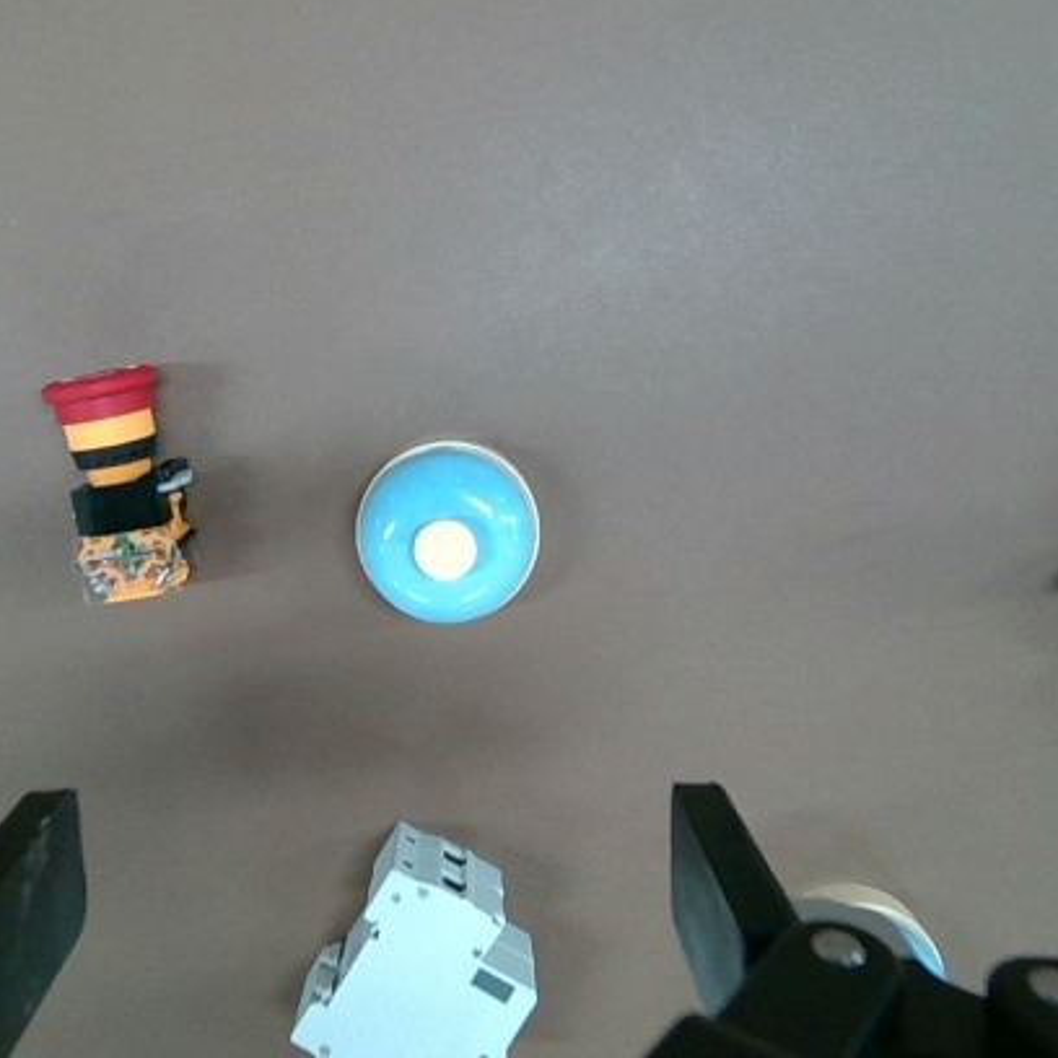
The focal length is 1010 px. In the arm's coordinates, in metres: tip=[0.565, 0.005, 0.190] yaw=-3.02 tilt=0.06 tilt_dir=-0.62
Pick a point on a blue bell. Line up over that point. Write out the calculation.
Blue bell: at (447, 530)
Where the gripper would land: (426, 589)
Offset right in the picture ≈ 0.008 m
Offset up in the picture ≈ 0.020 m
Picture right, in the arm's axes = (cos(yaw), sin(yaw)) = (cos(-3.02), sin(-3.02)) = (-0.993, -0.121)
Picture up, in the arm's axes = (-sin(yaw), cos(yaw)) = (0.121, -0.993)
Move = offset right × picture right + offset up × picture up = 0.008 × (-0.993, -0.121) + 0.020 × (0.121, -0.993) = (-0.006, -0.021) m
Target = tip + move = (0.565, 0.005) + (-0.006, -0.021) = (0.559, -0.016) m
Distance to move = √((-0.006)² + (-0.021)²) = 0.022 m
Lined up to begin with (within 0.02 m)? 0.022 ≥ 0.02, so no
